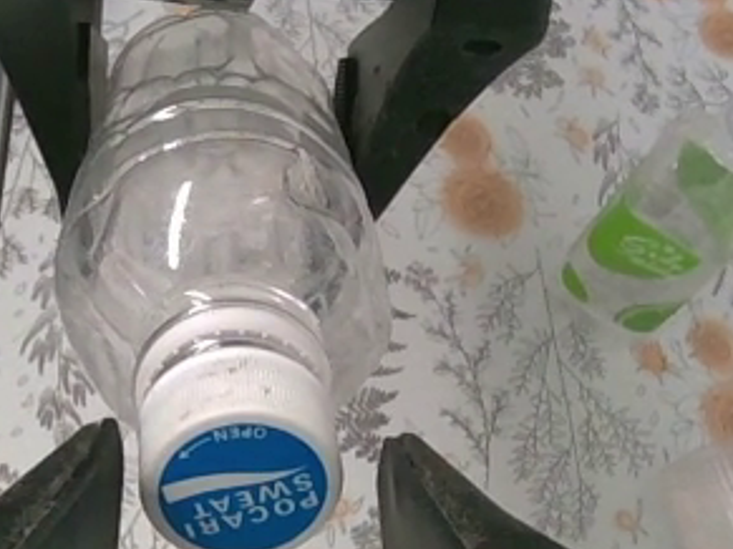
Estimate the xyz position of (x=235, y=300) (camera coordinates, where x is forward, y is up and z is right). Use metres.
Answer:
(0.153, -0.004, -0.021)

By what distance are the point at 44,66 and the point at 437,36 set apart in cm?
8.1

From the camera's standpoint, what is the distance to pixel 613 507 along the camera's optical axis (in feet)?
1.591

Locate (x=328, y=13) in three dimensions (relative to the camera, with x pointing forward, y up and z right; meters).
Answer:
(0.591, 0.152, -0.023)

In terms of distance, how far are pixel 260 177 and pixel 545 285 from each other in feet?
1.268

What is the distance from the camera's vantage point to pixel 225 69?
0.182 m

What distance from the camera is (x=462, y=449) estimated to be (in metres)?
0.481

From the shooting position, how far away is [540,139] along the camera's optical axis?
581mm

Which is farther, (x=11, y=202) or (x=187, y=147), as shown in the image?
(x=11, y=202)

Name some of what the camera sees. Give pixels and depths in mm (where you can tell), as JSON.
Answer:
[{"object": "clear bottle", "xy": [217, 217]}, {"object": "blue-and-white cap", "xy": [235, 444], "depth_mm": 134}]

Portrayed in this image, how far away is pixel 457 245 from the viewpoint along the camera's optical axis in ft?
1.756

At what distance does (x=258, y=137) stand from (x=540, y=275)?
384mm

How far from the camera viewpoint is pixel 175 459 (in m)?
0.133

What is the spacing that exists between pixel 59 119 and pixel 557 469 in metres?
0.341

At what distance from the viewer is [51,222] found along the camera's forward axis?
19.22 inches

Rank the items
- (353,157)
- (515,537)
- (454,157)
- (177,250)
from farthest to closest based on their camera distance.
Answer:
(454,157), (353,157), (177,250), (515,537)

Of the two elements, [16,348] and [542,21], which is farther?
[16,348]

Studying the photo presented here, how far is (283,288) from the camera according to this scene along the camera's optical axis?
160 mm
